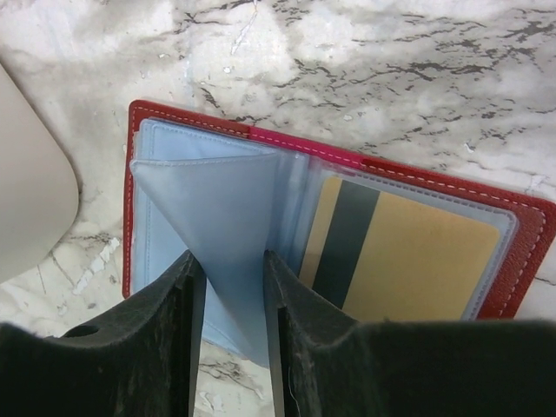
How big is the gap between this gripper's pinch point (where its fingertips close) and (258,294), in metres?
0.02

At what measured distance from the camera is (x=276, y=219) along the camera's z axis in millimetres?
142

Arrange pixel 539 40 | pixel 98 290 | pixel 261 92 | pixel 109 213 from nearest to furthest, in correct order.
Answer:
1. pixel 539 40
2. pixel 261 92
3. pixel 109 213
4. pixel 98 290

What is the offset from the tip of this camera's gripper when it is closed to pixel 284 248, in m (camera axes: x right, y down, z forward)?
(0.020, -0.004, -0.003)

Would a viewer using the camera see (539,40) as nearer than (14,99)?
Yes

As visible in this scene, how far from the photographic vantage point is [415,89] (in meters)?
0.12

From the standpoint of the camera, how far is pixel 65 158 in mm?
181

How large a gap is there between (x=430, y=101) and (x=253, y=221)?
0.07 meters

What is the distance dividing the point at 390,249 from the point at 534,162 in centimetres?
4.8

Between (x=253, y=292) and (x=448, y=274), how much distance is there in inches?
2.81

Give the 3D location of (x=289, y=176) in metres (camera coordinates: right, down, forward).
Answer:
(0.004, -0.011, 0.137)

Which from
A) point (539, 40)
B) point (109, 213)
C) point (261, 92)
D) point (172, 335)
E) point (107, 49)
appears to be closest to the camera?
point (172, 335)

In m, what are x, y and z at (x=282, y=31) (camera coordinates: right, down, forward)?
(0.001, -0.061, 0.130)

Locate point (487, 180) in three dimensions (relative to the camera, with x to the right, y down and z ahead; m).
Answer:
(0.064, -0.009, 0.121)

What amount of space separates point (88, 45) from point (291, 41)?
0.10 m

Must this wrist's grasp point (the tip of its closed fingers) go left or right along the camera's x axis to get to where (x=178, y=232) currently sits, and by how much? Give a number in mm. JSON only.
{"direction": "left", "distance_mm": 22}

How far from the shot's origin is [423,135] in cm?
12.4

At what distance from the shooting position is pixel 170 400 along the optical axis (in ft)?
0.26

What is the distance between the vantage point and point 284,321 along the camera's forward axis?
3.27 inches

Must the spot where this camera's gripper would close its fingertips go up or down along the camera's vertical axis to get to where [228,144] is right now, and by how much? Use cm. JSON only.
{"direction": "up", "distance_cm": 4.4}

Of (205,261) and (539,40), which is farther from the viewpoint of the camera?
(205,261)

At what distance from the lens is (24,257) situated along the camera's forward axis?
175mm

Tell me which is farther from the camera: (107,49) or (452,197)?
(107,49)

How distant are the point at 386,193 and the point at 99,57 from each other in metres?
0.14

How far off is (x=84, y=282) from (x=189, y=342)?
13.8 centimetres

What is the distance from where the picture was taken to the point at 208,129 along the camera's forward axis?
150 mm

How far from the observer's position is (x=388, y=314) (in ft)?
0.45
